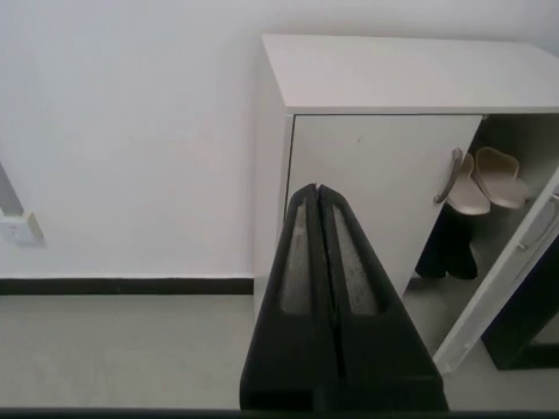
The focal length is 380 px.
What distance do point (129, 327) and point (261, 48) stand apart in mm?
653

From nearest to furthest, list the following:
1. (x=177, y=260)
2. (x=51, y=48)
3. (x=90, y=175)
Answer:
(x=51, y=48) < (x=90, y=175) < (x=177, y=260)

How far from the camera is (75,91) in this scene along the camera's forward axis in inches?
23.15

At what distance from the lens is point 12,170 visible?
670 mm

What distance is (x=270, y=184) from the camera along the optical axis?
46.0cm

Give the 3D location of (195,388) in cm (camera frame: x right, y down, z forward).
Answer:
(-17.0, 36.0, 76.3)

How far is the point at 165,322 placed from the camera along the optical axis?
2.786ft

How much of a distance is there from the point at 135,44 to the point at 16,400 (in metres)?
0.686

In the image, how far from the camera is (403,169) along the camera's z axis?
0.414m

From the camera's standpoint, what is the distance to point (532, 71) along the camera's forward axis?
1.577 feet

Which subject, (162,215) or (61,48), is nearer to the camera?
(61,48)

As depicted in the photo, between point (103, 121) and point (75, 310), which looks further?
point (75, 310)

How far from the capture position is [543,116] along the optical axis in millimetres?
556

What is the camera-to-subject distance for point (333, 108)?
0.346m

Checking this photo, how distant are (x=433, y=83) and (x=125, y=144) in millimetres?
493

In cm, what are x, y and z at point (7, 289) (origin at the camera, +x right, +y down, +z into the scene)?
(-60.9, 17.9, 85.3)

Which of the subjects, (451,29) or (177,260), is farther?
(177,260)

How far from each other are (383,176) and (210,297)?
60.9 cm

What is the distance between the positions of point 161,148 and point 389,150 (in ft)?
1.369

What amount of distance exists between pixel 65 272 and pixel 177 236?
0.280m

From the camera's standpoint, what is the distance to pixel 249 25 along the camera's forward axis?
545 millimetres

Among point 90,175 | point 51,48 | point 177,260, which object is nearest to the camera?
point 51,48

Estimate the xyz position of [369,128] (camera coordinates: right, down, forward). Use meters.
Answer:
(0.088, -0.079, 0.370)
